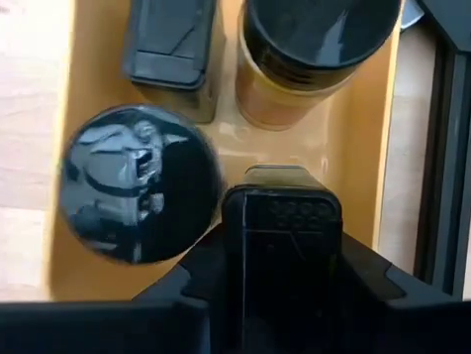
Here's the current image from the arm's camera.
Query: xyz of the lid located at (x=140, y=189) relative to the camera, in millimetres, axes x right, y down, z forward.
Result: -28, 2, 85
